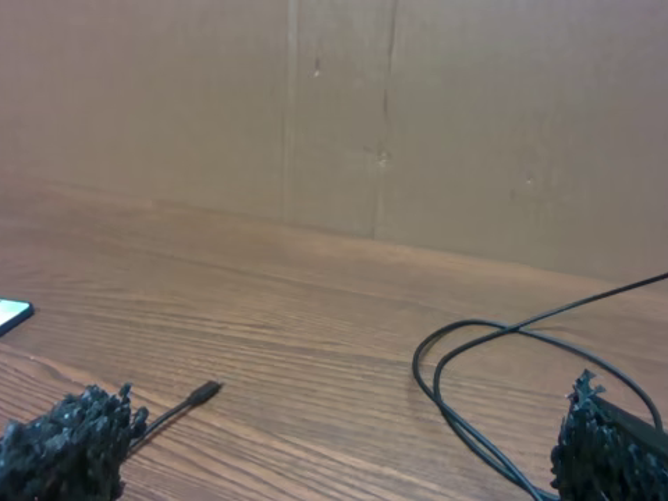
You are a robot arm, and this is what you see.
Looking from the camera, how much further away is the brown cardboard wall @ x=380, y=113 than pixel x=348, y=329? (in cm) 14.9 centimeters
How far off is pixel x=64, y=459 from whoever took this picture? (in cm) 7.6 centimeters
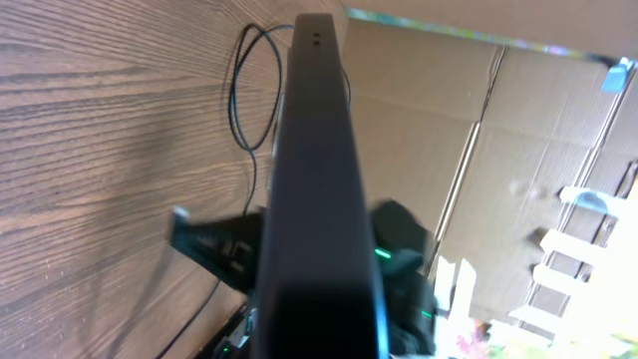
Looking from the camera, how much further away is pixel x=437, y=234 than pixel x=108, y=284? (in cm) 67.8 centimeters
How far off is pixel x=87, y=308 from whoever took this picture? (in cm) 32.3 centimeters
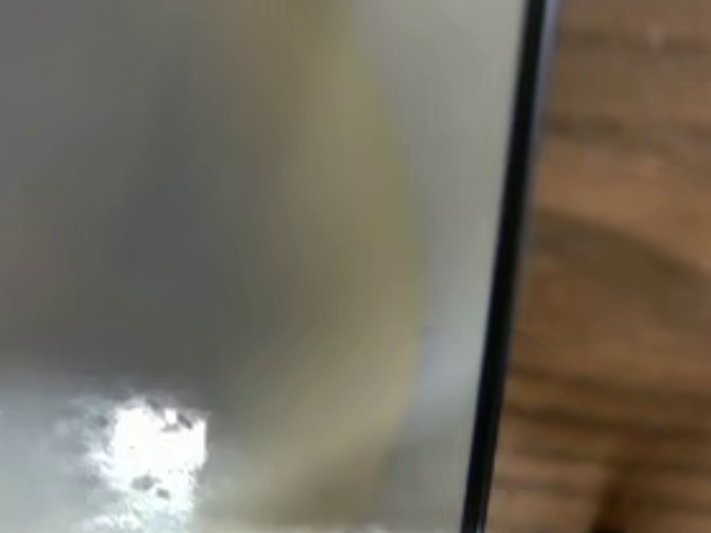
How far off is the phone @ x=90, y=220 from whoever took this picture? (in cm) 7.4 centimeters
